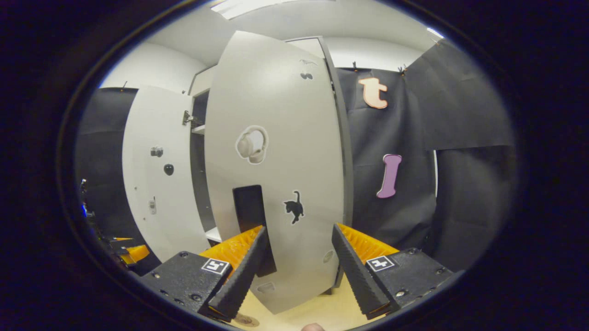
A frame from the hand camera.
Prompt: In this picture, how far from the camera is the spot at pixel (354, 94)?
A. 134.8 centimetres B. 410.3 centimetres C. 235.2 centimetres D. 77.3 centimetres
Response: D.

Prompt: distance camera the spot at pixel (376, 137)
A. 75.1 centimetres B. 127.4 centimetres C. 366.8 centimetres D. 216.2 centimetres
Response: A.

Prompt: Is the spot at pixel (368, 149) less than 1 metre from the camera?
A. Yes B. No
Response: A.

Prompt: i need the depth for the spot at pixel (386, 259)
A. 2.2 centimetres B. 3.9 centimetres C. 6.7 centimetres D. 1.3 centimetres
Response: C.

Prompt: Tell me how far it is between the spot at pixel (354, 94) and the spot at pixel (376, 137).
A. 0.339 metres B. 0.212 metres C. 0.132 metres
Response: A.

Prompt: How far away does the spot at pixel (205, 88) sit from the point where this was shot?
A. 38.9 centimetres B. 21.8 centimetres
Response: A.

